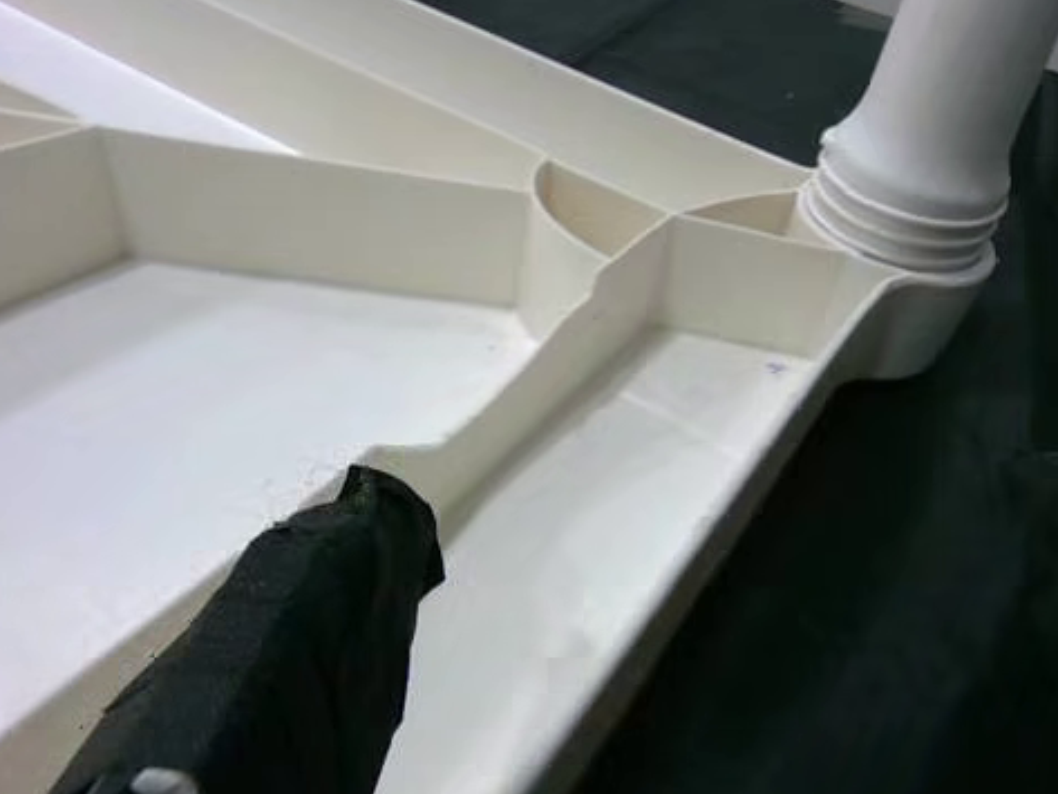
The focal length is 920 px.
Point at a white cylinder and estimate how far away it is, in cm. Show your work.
Position in the image: (907, 188)
Opposite edges: (896, 22), (1040, 79)
Size in pixels = sqrt((1040 - 896)^2 + (79 - 22)^2) = 155 px
Actual size: about 3.9 cm
Depth = focal length * actual size / size in pixels = 920 * 3.9 / 155 = 23.1 cm
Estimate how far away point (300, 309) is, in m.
0.229
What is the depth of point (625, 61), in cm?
39.6
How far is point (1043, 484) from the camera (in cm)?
9.5
